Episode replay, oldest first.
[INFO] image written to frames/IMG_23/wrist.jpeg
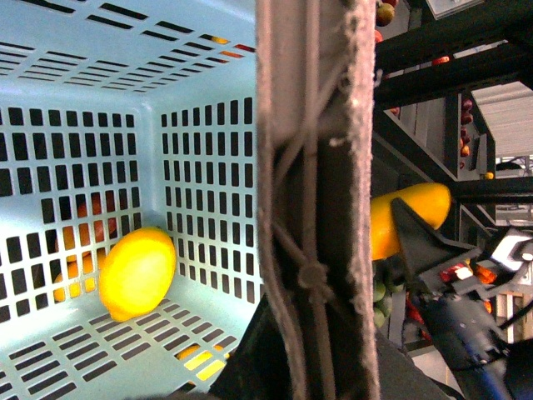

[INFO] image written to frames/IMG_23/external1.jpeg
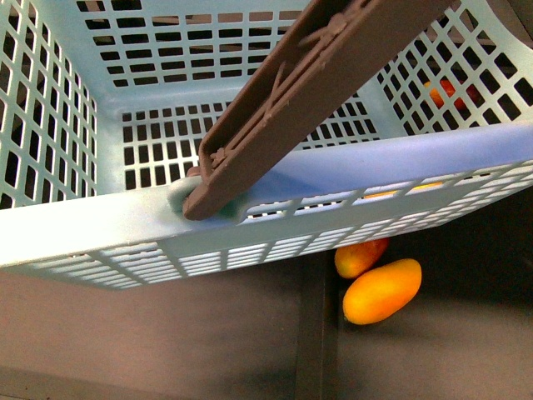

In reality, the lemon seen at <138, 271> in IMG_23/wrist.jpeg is 8.5 cm wide.
